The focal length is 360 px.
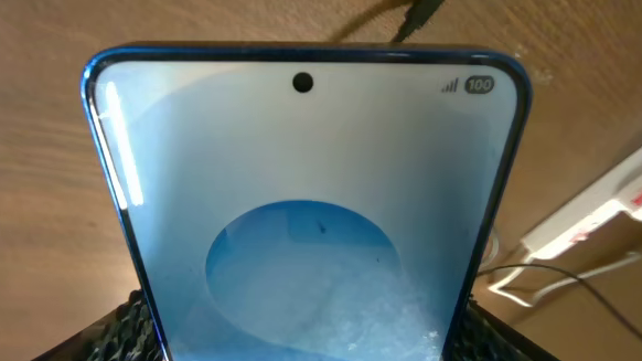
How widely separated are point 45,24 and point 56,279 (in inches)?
6.54

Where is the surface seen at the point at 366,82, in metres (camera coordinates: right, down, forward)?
(0.008, -0.017, 0.062)

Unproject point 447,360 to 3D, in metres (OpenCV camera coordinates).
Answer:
(0.033, 0.047, 0.092)

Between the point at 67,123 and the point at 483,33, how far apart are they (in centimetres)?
22.0

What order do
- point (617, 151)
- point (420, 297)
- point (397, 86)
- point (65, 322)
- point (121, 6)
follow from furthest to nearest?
point (617, 151) > point (65, 322) > point (121, 6) > point (420, 297) > point (397, 86)

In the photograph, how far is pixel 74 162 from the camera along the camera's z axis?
17.3 cm

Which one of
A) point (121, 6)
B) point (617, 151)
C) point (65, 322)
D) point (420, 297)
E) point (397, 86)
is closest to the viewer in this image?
point (397, 86)

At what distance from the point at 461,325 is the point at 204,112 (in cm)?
7.6

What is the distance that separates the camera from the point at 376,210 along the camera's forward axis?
7.4cm

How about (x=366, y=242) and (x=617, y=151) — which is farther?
(x=617, y=151)

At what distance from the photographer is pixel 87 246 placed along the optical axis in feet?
0.696

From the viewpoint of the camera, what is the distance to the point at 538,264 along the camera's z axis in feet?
1.742

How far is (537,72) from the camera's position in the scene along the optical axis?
24.4cm

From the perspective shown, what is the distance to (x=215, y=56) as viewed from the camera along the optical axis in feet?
0.200

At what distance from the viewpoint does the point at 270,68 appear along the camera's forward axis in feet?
0.201

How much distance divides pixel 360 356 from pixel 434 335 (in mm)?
20

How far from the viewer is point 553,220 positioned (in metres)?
0.422

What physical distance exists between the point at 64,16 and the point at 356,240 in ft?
0.456

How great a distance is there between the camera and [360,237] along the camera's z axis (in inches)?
3.05

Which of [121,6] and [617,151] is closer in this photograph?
[121,6]

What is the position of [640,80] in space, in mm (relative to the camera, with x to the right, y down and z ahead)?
(255, -80, 291)

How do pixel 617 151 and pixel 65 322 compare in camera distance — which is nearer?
pixel 65 322
